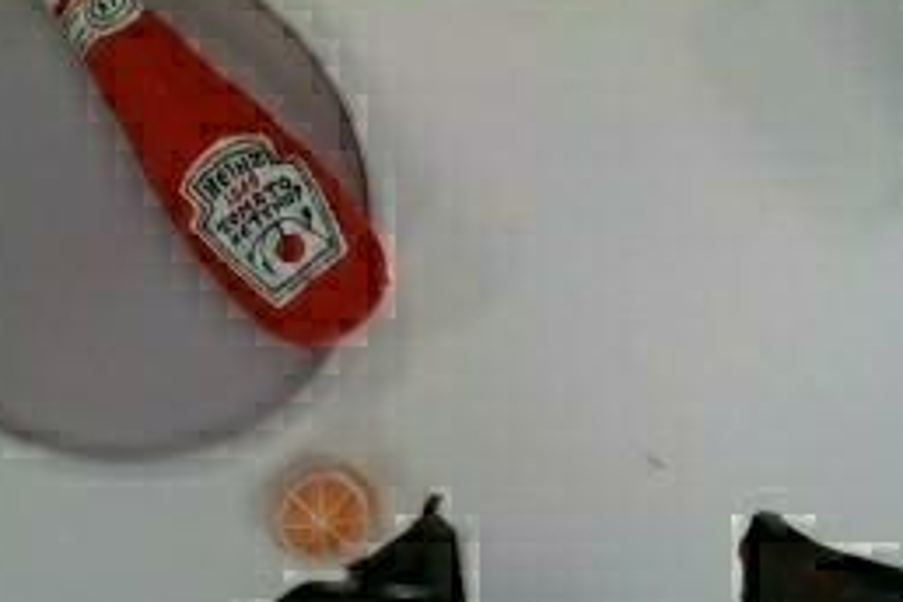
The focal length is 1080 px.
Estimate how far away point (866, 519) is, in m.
0.551
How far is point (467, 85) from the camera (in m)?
0.541
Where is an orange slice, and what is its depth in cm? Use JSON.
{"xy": [323, 512], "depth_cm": 54.4}
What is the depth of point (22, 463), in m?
0.538
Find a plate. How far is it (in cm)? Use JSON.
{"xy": [8, 285], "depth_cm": 51.8}
